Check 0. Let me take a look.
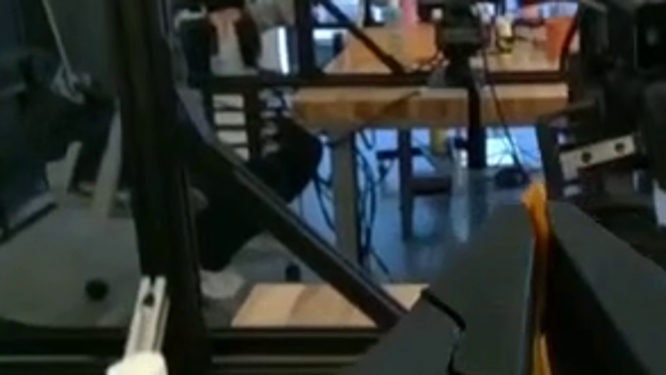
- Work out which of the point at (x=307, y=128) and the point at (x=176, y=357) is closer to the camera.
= point at (x=176, y=357)
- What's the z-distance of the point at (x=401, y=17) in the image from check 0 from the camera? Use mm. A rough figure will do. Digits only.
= 1945
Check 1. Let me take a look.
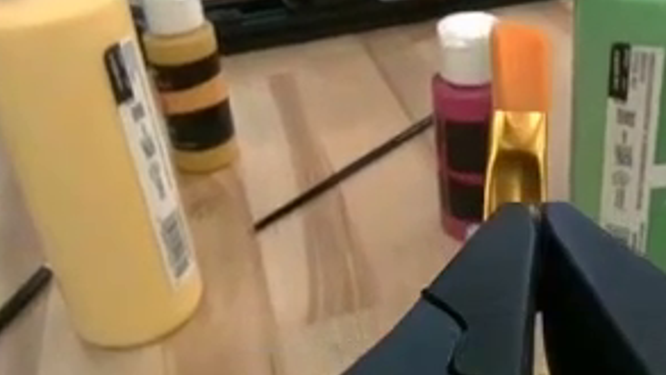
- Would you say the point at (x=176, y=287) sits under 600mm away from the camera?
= Yep
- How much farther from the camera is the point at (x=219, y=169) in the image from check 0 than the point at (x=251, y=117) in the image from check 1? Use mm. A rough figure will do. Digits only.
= 139
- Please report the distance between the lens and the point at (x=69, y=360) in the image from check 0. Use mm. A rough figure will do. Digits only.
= 713
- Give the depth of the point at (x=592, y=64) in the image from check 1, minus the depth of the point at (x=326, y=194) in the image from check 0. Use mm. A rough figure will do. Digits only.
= -1694
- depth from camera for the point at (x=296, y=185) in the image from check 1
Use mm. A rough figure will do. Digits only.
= 389
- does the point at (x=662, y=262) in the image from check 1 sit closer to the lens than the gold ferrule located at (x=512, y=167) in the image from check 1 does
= Nope
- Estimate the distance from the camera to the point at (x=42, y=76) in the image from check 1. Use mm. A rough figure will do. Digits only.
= 245
